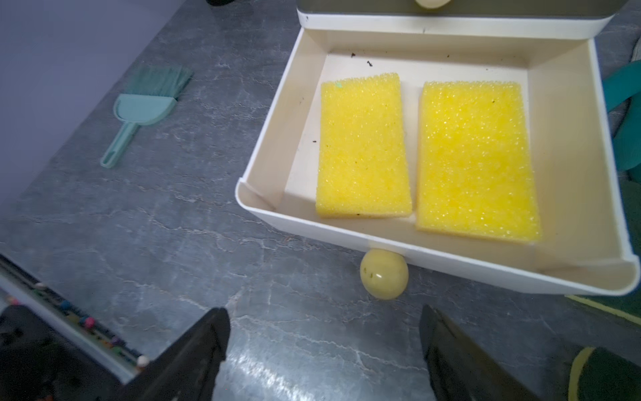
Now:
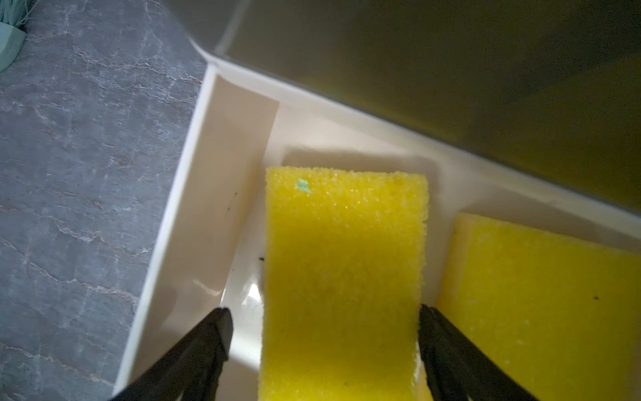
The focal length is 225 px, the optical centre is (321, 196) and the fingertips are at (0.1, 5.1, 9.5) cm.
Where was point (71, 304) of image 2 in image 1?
[174, 244]
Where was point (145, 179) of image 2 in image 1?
[233, 161]
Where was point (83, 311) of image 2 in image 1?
[181, 248]
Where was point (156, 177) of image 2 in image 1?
[240, 158]
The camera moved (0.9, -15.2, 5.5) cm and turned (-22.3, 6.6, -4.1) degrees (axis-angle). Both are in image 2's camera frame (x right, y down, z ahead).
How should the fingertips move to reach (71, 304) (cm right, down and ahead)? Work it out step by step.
Same point in image 1: (174, 244)
Lens distortion: small
With the camera's turn undone = (174, 244) rotated by (22.3, -6.6, 4.1) degrees = (133, 143)
Parallax in y = 143 − 304 = -161 px
Pixels from centre = 143 − 196 = -53 px
Depth = (focal length × move down − pixels from centre × move ahead) ÷ parallax = (225 × (-15.2) − (-53) × 5.5) ÷ (-161) = (-3420 − (-291.5)) ÷ (-161) = -3128.5 ÷ (-161) = 19.4 cm
Right of the camera ≈ -21.6 cm
Down from the camera ≈ 8.7 cm
From the fingertips = (right, down, depth) − fingertips = (-21.6, 8.7, 19.4) − (0.1, 5.1, 9.5) = (-21.7, 3.6, 9.9) cm
Would closing now pinch that exact spot? no
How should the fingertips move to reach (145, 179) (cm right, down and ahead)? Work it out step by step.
Same point in image 1: (233, 161)
Lens distortion: small
With the camera's turn undone = (233, 161) rotated by (22.3, -6.6, 4.1) degrees = (190, 45)
Parallax in y = 45 − 179 = -134 px
Pixels from centre = 45 − 196 = -151 px
Depth = (focal length × move down − pixels from centre × move ahead) ÷ parallax = (225 × (-15.2) − (-151) × 5.5) ÷ (-134) = (-3420 − (-830.5)) ÷ (-134) = -2589.5 ÷ (-134) = 19.3 cm
Right of the camera ≈ -15.2 cm
Down from the camera ≈ -1.3 cm
From the fingertips = (right, down, depth) − fingertips = (-15.2, -1.3, 19.3) − (0.1, 5.1, 9.5) = (-15.3, -6.4, 9.8) cm
Would closing now pinch that exact spot? no
